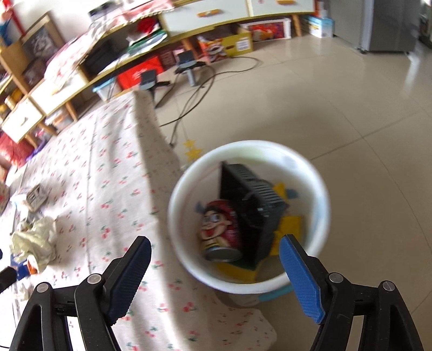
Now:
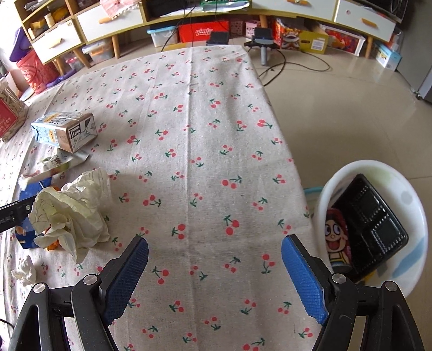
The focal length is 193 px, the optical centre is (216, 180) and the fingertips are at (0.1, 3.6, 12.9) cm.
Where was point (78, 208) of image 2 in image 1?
[34, 240]
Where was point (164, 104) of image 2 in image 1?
[78, 163]
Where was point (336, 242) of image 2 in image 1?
[212, 229]
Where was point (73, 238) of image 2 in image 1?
[35, 258]
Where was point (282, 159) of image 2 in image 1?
[139, 177]
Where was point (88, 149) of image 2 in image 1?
[44, 207]
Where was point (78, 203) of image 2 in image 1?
[34, 237]
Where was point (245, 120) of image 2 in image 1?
[120, 157]
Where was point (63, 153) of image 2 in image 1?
[31, 214]
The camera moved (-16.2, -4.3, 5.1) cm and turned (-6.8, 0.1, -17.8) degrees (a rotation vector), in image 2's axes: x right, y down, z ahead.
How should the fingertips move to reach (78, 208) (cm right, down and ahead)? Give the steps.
Same point in image 1: (34, 240)
Lens distortion: too large to triangulate
Depth by eye ≈ 13.1 cm
Right of the camera ≈ -11.6 cm
Down from the camera ≈ 2.3 cm
Offset = (right, down, depth) - fingertips = (-11.6, 2.3, 13.1) - (0.1, 3.6, 12.9) = (-11.7, -1.3, 0.2) cm
Between the fingers? no
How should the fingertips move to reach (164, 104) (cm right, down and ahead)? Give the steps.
Same point in image 1: (78, 163)
Lens distortion: too large to triangulate
Depth by eye ≈ 23.0 cm
Right of the camera ≈ -6.7 cm
Down from the camera ≈ -9.8 cm
Offset = (right, down, depth) - fingertips = (-6.7, -9.8, 23.0) - (0.1, 3.6, 12.9) = (-6.8, -13.4, 10.1) cm
Between the fingers? no
